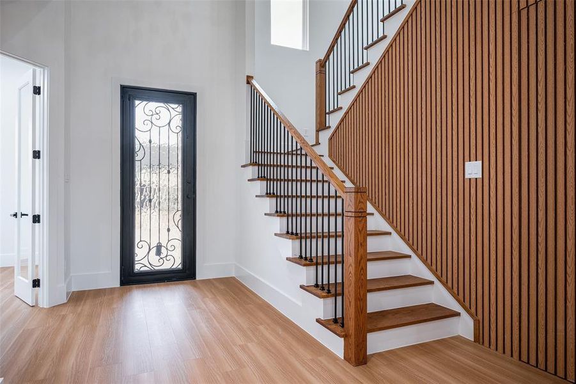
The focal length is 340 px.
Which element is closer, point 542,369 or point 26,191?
point 542,369

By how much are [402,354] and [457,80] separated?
82.8 inches

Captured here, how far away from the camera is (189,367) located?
217cm

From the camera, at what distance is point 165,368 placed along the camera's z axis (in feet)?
7.01

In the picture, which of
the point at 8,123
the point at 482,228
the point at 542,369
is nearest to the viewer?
the point at 542,369

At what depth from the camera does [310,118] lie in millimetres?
5684

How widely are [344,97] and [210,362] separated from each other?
3108mm

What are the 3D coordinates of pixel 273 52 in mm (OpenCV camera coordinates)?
(-228, -2262, 5570)

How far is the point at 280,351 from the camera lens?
7.87 ft

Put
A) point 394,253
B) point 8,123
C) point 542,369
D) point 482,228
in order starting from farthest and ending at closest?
1. point 8,123
2. point 394,253
3. point 482,228
4. point 542,369

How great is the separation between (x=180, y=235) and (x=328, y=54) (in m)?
2.92

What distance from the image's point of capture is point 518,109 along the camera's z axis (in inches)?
89.4

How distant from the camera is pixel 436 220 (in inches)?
114

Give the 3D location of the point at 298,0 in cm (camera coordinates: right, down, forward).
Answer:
(18, -340, 611)

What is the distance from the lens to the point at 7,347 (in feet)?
7.90

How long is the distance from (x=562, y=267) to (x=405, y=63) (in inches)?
82.9

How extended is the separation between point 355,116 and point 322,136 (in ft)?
2.30

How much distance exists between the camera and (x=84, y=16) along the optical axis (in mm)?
3848

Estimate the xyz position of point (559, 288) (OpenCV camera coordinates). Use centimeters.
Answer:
(161, 57, 204)

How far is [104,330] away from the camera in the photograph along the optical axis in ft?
8.95

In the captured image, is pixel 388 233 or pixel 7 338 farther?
pixel 388 233

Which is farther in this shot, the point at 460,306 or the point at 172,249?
the point at 172,249

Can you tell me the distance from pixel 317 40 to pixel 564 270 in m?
4.96
